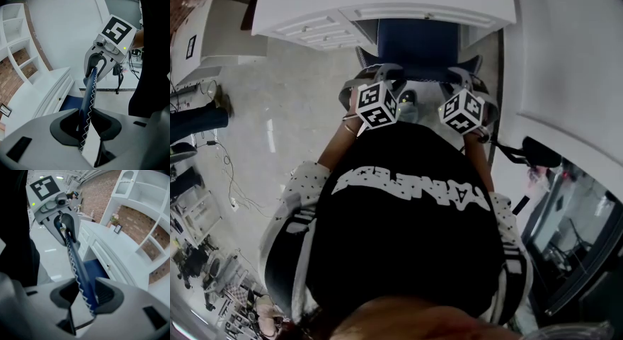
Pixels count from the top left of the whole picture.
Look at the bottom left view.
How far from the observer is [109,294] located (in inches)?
2.17

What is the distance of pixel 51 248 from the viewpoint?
1.08 m

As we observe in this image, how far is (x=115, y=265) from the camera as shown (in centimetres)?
30.4

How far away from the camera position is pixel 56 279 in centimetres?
73.4

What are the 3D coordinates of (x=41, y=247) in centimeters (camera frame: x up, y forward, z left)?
(17.8, 101.7, 109.2)

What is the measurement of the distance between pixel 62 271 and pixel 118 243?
0.95 meters

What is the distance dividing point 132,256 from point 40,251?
159.0cm

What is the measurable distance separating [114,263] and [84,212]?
232.2cm

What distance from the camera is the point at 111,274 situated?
0.34 meters

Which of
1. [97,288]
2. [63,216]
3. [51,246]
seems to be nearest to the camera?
[97,288]

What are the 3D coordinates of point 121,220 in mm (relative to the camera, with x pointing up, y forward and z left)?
(632, 666, -669)

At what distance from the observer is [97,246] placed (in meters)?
0.43

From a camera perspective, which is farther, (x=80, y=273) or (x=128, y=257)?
(x=128, y=257)

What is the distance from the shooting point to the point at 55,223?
0.375 feet

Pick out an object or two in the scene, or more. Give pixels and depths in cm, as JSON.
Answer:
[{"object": "small framed card", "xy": [118, 228], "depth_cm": 69.0}]

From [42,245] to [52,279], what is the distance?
91.8 cm

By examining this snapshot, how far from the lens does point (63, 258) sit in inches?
40.16

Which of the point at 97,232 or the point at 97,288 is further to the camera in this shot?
the point at 97,232
